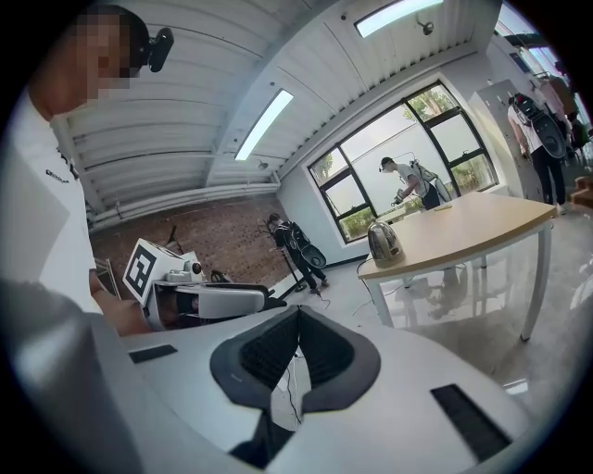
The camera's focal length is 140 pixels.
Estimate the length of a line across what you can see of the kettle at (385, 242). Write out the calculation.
Real size ~ 13.4 cm
Edges: (369, 248), (397, 238)
Size in the image = sqrt((397 - 369)**2 + (248 - 238)**2) = 30 px
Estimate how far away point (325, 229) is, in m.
3.306
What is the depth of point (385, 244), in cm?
52.4
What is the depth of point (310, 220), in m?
3.470
